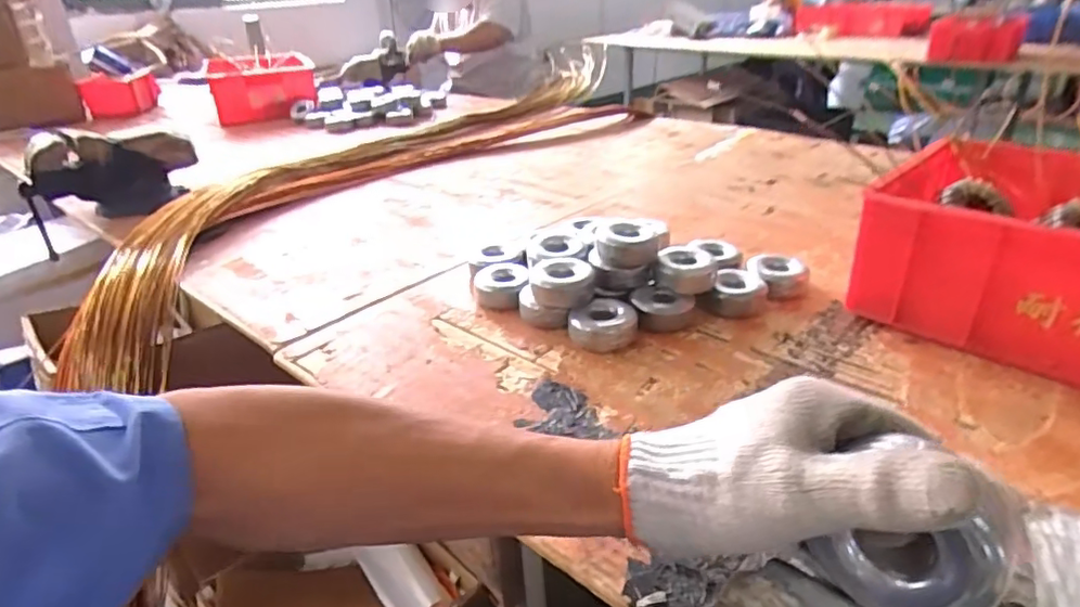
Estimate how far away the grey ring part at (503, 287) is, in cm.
79.1
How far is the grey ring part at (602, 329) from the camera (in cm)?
69.6
